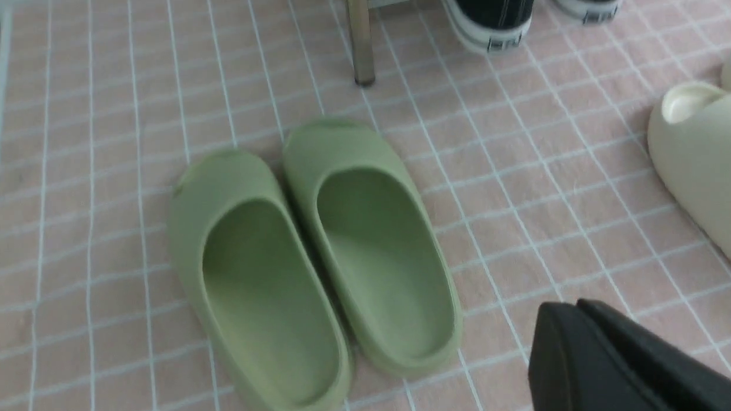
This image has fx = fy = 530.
[request] Quick one: depth of the rack leg at (360, 40) in millimeters? A rough figure will do.
[reply] 527 mm
[request] How far away from the viewer does the spot at pixel (265, 140) sit in millimeters? A rough figure will do.
[reply] 547 mm
[request] I'd like the distance from the camera to the spot at pixel (560, 243). Measure in millimeters. A rough figure will do.
[reply] 467 mm
[request] Is it more than 300 mm from the camera to the spot at pixel (674, 300)? Answer yes or no.
[reply] Yes
[request] Is it the spot at pixel (223, 352) or the spot at pixel (558, 116) that's closer to the camera?
[reply] The spot at pixel (223, 352)
[request] what is distance of the spot at pixel (573, 99) to the camera
Measure in millimeters. A rough figure will do.
[reply] 554 mm
